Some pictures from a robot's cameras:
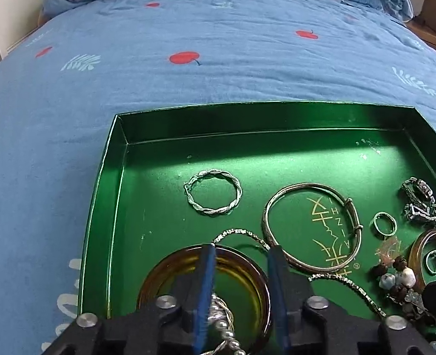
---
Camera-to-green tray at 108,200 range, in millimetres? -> 169 mm
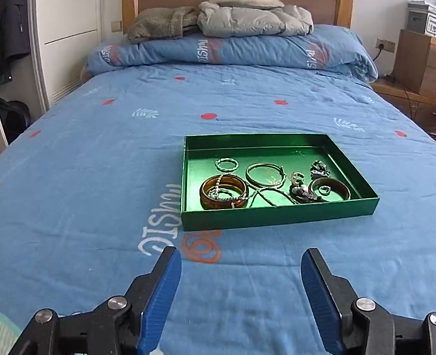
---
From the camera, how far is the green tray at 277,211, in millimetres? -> 344 mm
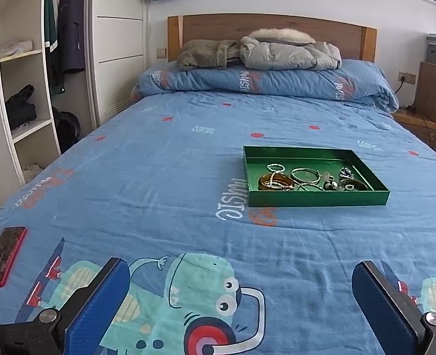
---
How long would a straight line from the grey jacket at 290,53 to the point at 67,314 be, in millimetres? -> 1523 mm
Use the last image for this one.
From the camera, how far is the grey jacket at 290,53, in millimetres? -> 1318 mm
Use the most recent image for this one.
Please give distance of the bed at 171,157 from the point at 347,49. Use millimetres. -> 1641 mm
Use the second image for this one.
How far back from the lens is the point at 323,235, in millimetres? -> 338 mm
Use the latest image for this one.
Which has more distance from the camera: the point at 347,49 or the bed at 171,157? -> the point at 347,49
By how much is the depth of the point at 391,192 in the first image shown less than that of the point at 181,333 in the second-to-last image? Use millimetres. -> 54 mm
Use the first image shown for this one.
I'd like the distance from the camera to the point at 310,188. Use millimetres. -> 189 mm
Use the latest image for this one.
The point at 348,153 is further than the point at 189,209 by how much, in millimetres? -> 164 mm
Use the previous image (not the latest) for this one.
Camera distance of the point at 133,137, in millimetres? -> 587 mm
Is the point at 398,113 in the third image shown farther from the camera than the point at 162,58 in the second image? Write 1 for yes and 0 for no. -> 1
